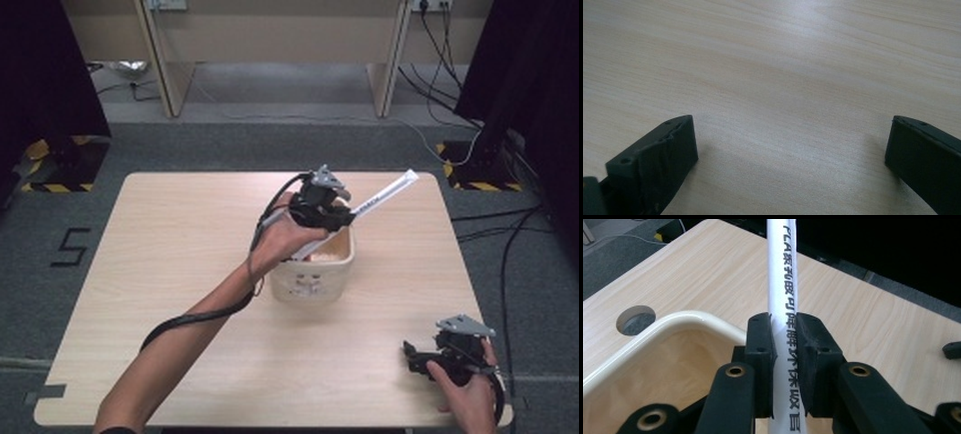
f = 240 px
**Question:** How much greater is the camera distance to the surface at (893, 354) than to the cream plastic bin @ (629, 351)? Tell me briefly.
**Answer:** The surface at (893, 354) is farther by 18.9 centimetres.

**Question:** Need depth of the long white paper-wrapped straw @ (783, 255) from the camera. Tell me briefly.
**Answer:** It's about 11.9 centimetres away.

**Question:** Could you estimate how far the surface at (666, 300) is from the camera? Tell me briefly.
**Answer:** 33.2 centimetres, roughly.

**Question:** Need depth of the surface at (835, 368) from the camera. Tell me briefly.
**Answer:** It's roughly 7.8 centimetres from the lens.

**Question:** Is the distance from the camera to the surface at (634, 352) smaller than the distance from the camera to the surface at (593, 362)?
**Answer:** yes

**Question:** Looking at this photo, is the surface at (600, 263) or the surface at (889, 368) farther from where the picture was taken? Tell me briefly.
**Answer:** I'd go with the surface at (600, 263).

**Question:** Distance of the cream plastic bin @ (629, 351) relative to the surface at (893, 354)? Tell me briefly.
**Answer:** It comes to 30.1 centimetres.

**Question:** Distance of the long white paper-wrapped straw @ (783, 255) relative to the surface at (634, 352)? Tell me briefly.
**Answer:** Best guess: 9.5 centimetres.

